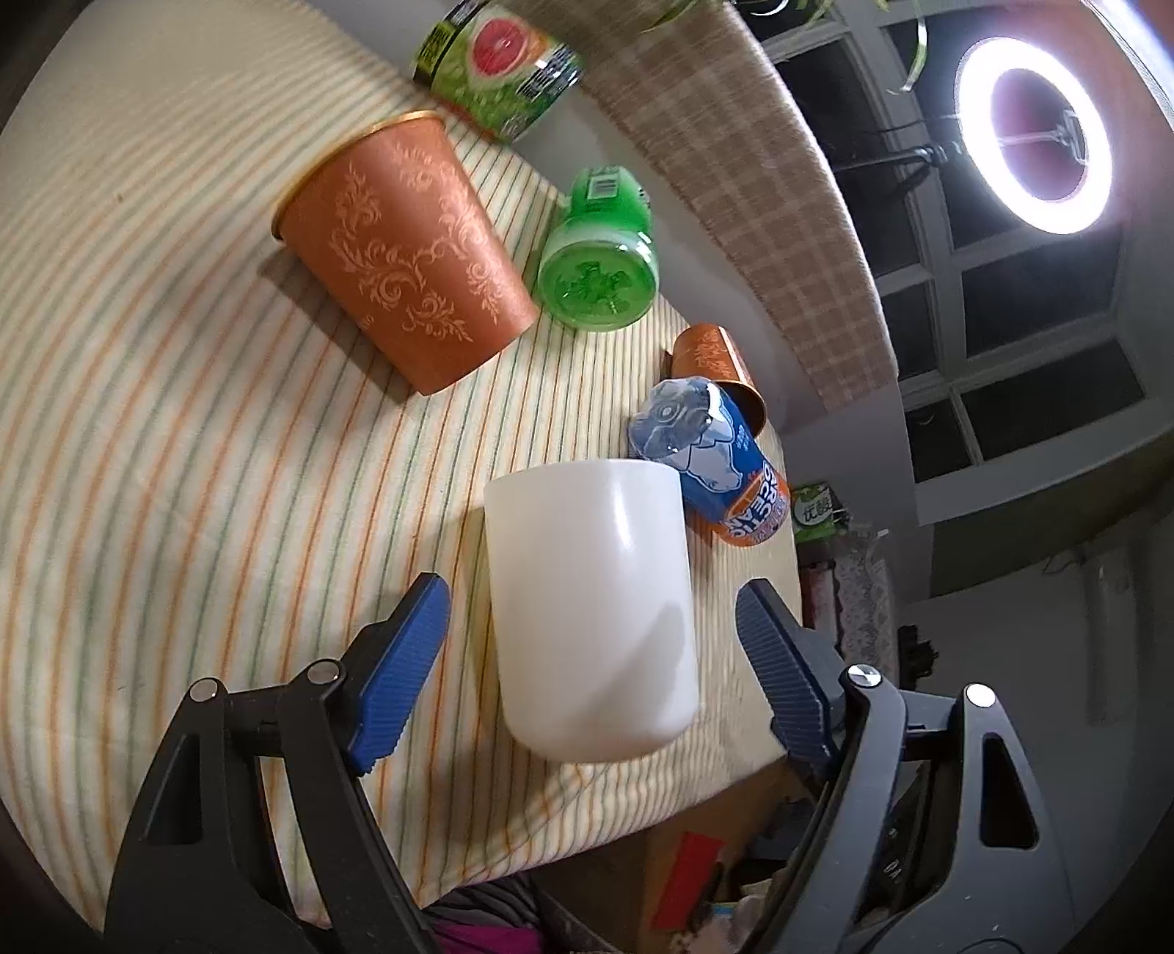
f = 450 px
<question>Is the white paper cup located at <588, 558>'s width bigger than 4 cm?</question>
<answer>yes</answer>
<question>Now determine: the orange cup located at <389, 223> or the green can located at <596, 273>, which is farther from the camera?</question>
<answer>the green can</answer>
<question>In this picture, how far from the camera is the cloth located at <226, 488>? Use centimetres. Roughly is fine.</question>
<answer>10 cm</answer>
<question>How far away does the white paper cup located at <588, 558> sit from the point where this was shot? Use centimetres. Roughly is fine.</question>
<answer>13 cm</answer>
